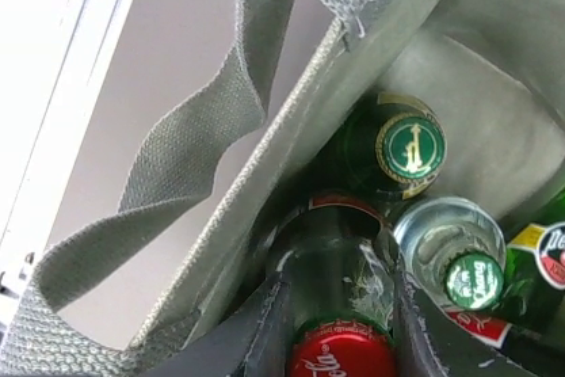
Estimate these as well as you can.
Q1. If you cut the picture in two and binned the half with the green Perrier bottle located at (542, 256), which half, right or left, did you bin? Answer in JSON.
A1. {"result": "right"}

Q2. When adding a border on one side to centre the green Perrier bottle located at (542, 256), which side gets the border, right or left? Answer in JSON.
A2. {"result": "right"}

